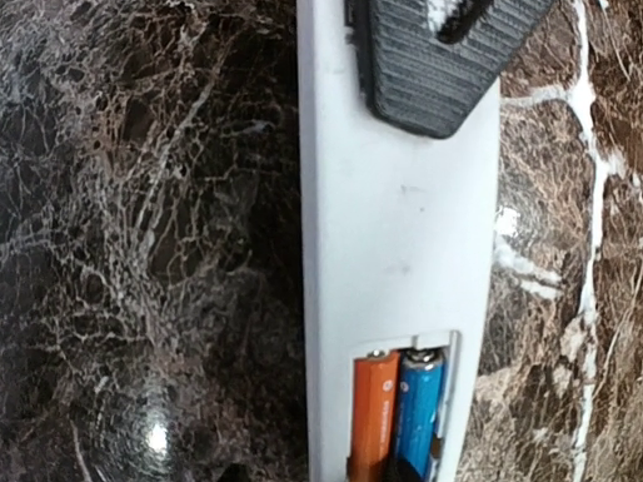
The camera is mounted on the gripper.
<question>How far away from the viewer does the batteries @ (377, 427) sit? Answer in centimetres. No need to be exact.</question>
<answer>8</answer>
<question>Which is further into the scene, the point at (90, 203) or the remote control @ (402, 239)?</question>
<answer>point at (90, 203)</answer>
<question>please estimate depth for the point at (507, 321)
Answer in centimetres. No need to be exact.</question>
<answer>12</answer>
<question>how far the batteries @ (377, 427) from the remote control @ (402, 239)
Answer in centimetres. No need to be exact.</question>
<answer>4</answer>
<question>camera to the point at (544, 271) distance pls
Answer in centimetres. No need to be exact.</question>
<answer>12</answer>
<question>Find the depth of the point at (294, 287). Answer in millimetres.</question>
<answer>112</answer>
